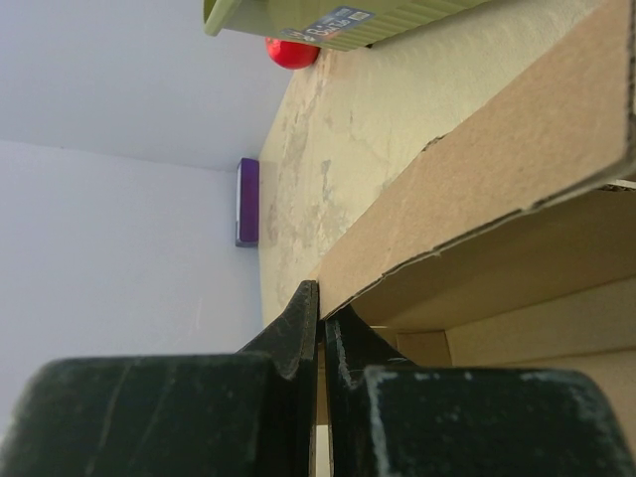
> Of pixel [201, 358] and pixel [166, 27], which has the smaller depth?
Pixel [201, 358], I think.
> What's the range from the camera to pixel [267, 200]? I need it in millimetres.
The camera is 774 millimetres from pixel [267, 200].
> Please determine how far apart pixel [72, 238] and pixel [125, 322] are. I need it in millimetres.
roughly 191 millimetres
